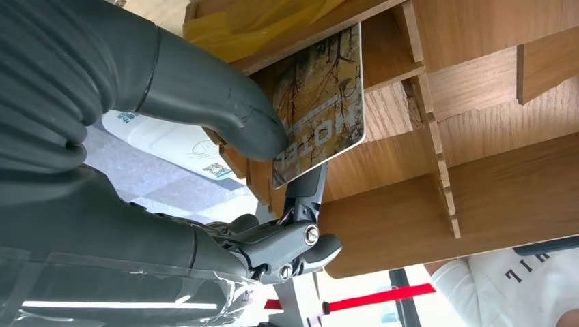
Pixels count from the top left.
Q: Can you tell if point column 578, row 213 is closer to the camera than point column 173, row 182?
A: Yes
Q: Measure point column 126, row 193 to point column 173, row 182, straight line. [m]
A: 0.34 m
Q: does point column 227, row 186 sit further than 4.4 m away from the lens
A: No
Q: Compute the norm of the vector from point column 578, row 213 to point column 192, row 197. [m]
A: 2.17 m
